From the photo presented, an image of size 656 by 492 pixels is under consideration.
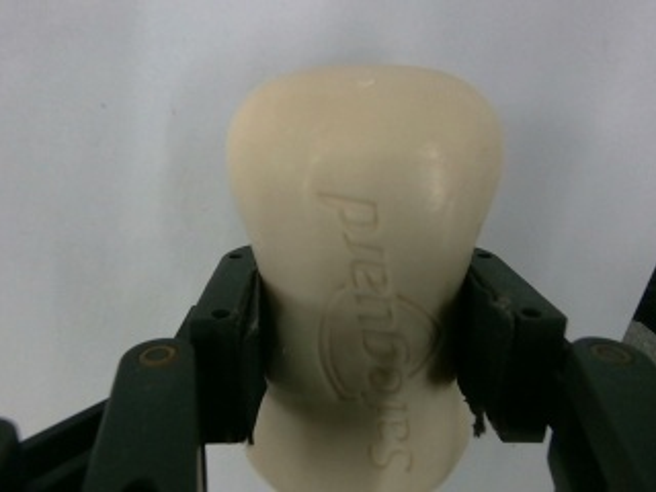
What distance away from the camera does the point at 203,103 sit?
0.360 feet

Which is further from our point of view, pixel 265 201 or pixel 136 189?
pixel 136 189

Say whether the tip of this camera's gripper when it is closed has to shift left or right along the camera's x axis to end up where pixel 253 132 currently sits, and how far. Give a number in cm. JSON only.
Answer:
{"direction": "left", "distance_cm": 2.1}

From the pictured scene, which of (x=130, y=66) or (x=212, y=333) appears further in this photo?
(x=130, y=66)

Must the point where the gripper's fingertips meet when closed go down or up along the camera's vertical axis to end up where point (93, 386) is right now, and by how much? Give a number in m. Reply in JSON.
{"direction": "down", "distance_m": 0.036}

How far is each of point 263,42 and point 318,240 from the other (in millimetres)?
57

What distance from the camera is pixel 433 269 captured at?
8.1cm

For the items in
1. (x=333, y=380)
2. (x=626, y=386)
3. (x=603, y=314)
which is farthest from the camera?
(x=603, y=314)

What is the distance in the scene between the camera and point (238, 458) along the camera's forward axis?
0.15m

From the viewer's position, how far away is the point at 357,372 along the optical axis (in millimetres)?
83

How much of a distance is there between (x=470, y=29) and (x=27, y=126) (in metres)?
0.11

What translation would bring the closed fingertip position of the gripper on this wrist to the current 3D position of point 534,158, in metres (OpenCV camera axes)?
(0.048, -0.031, 0.007)

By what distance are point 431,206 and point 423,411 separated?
0.04m

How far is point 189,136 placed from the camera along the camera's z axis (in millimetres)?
112

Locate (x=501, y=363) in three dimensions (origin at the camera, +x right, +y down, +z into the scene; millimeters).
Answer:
(29, 20, 75)

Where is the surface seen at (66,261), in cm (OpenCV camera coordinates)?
(-7.2, 0.4, 12.0)

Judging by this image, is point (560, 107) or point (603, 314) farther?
point (603, 314)

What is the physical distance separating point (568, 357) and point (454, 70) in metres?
0.07

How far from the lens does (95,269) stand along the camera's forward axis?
4.79 inches

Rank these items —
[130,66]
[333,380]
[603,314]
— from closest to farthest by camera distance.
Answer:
[333,380], [130,66], [603,314]

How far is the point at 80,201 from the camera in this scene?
0.12m

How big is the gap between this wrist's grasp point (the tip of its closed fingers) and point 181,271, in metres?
0.05

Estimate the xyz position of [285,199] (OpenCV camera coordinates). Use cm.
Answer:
(-0.7, -0.8, 7.9)

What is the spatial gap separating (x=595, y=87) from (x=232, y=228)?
0.10 metres

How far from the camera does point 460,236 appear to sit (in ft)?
0.27

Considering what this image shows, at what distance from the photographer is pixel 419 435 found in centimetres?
8.6

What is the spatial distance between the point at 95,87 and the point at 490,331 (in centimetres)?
10.4
